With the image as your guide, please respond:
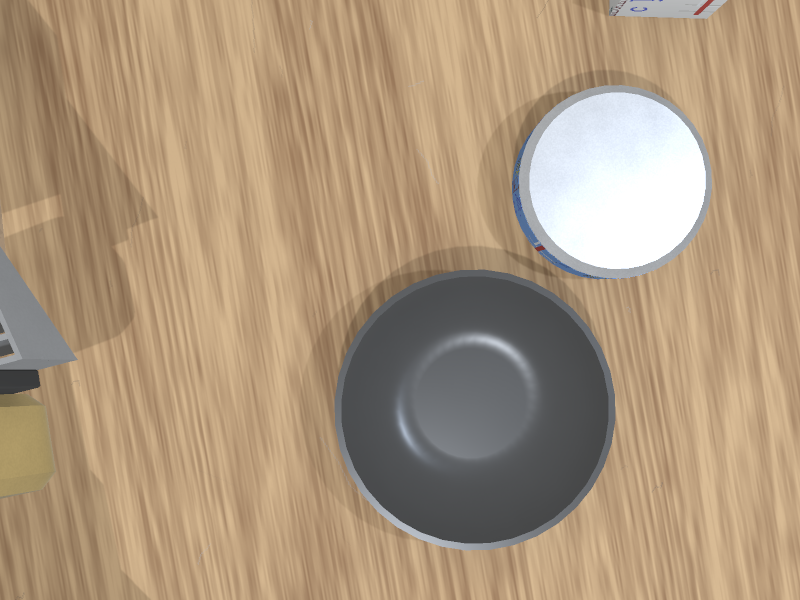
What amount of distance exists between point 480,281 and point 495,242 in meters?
0.033

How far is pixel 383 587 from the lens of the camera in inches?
18.15

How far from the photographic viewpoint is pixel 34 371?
1.042 feet

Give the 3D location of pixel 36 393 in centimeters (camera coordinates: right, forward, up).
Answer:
(-17.2, 46.0, -4.4)

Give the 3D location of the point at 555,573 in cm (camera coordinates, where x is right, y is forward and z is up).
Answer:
(7.4, 46.1, -12.9)

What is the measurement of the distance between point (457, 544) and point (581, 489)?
6.0 cm

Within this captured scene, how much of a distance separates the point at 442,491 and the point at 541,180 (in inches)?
5.87

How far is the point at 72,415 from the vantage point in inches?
18.12

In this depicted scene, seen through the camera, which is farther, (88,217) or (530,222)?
(88,217)

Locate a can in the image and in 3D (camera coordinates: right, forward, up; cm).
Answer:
(612, 183), at (9.3, 42.4, 5.1)

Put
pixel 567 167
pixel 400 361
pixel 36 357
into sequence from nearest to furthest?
pixel 36 357
pixel 567 167
pixel 400 361

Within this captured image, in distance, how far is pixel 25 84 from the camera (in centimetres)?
45.9

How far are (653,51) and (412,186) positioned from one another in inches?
5.12

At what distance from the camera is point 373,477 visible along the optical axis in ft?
1.436

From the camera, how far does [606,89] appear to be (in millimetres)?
426

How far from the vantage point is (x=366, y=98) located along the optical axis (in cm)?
45.9

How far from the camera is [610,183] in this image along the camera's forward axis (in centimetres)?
42.4

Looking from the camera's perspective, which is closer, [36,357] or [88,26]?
[36,357]
